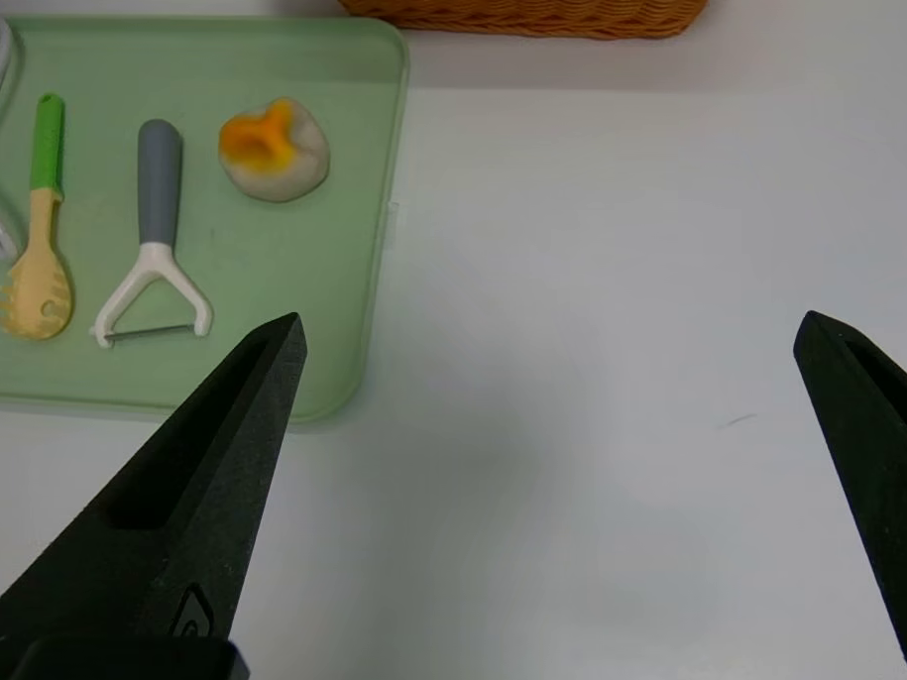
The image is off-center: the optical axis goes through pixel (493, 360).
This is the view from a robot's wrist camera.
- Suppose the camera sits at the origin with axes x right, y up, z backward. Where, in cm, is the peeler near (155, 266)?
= -19.4, 5.4, -36.7
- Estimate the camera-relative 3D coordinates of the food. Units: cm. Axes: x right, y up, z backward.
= -12.0, 11.7, -35.2
